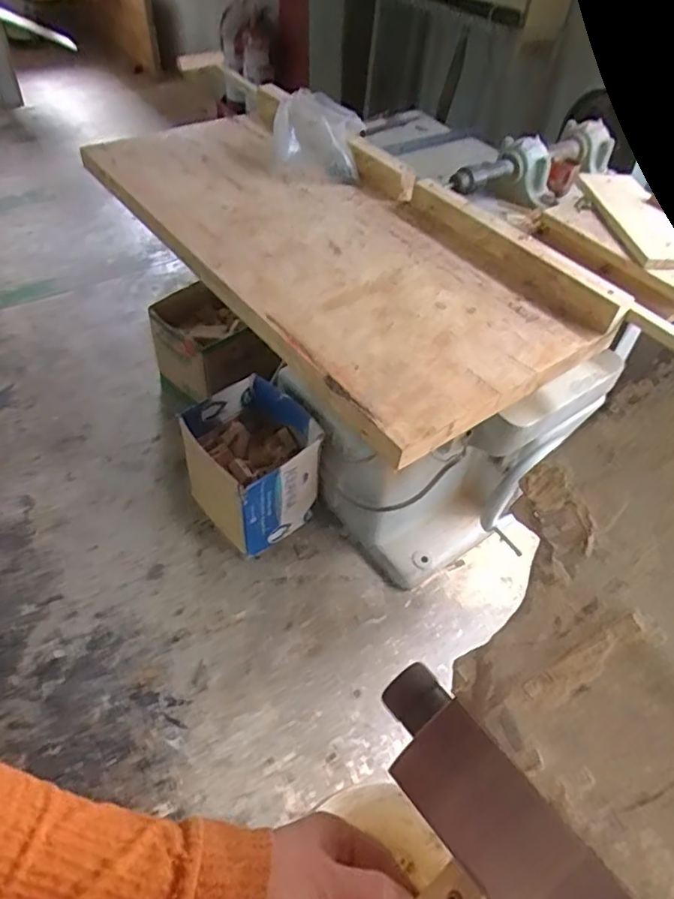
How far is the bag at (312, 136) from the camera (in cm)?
115.8
